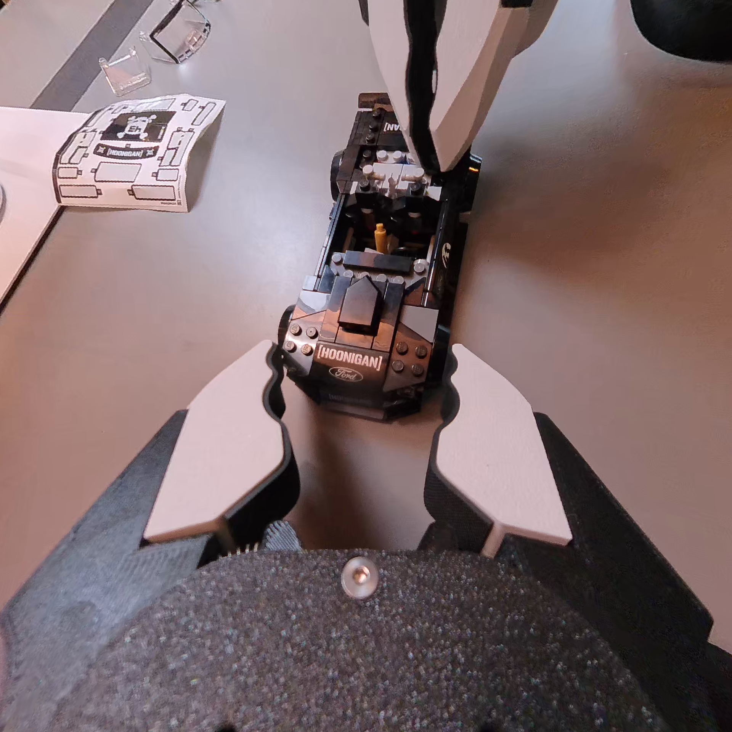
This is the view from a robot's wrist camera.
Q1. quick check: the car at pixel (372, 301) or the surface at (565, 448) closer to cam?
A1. The surface at (565, 448) is closer to the camera.

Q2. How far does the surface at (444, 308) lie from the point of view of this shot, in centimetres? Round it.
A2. 15cm from the camera.

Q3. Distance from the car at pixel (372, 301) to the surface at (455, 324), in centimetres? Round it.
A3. That's roughly 5cm.

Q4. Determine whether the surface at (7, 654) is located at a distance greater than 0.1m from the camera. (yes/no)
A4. Yes

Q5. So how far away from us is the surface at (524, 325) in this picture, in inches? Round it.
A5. 6in.

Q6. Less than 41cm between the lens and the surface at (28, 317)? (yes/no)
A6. Yes

